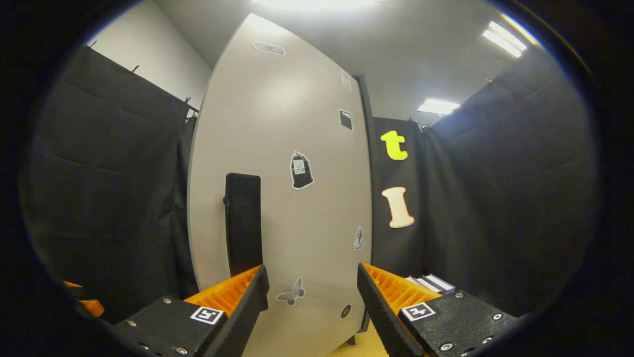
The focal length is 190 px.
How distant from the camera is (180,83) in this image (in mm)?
1315

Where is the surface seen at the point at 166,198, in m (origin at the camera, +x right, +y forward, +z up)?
(-0.821, 0.784, -0.119)

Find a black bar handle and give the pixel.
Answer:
[243, 223]

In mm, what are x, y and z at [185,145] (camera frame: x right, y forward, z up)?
(-839, 983, 246)

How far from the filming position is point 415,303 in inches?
2.69

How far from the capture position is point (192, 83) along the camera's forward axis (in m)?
1.538

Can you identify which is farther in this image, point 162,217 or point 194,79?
point 194,79

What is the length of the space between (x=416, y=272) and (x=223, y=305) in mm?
1237

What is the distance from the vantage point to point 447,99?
2.539m

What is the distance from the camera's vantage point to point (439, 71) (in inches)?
73.71

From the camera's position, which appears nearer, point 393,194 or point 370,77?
point 393,194

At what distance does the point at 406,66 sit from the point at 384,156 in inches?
74.30

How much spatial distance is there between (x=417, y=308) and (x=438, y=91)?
352.7 centimetres

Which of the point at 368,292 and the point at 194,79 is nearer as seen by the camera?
the point at 368,292

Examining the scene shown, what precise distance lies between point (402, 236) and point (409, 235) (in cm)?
5.2

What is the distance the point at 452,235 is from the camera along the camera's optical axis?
0.860 meters

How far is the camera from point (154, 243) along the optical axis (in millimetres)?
609

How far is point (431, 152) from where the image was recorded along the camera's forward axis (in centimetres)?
122.7
